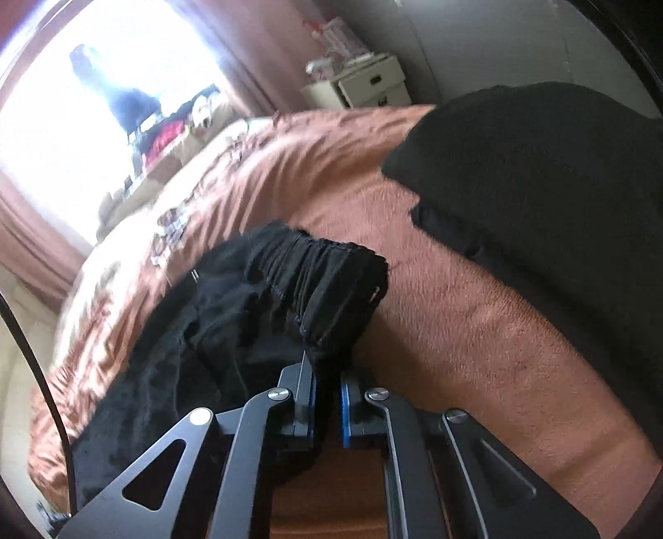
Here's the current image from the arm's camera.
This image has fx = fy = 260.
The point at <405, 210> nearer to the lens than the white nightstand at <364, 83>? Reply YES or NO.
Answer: YES.
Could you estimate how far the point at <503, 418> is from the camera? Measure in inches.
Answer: 3.7
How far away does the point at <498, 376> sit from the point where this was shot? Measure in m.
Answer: 0.108
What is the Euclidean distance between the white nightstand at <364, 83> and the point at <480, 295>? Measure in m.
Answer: 1.267
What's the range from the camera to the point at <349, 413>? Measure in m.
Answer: 0.074
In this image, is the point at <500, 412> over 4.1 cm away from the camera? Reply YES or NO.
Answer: YES.
